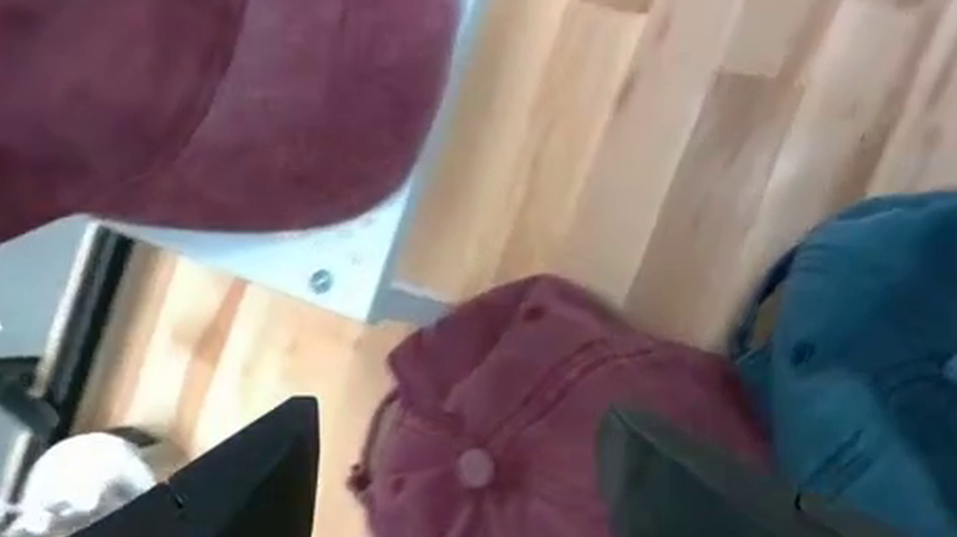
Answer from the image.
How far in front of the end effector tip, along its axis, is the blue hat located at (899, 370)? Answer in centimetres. 16.2 centimetres forward.
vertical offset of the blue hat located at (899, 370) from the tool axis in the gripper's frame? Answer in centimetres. 5.9 centimetres down.
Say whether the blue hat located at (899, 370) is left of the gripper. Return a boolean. false
